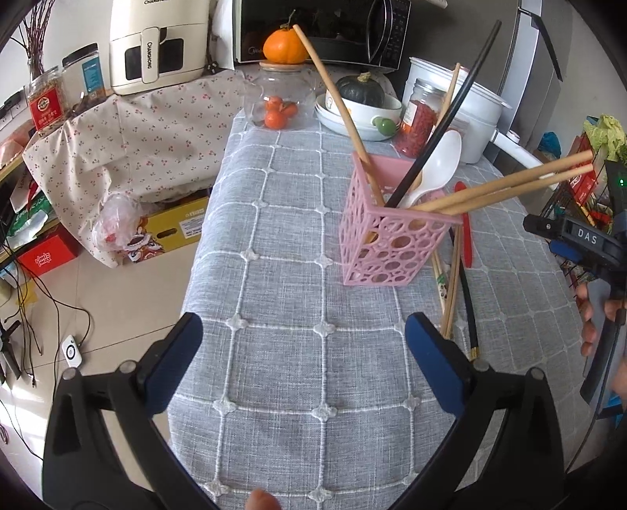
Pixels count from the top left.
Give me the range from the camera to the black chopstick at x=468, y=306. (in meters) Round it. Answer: roughly 0.21 m
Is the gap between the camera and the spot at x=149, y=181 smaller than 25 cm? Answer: no
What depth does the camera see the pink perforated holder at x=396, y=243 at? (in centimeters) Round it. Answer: roughly 17 cm
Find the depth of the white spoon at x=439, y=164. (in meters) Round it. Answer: roughly 0.16 m
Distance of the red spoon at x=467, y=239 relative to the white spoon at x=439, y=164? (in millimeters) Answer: roughly 167 mm
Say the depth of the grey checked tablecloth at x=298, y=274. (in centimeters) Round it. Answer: roughly 22 cm
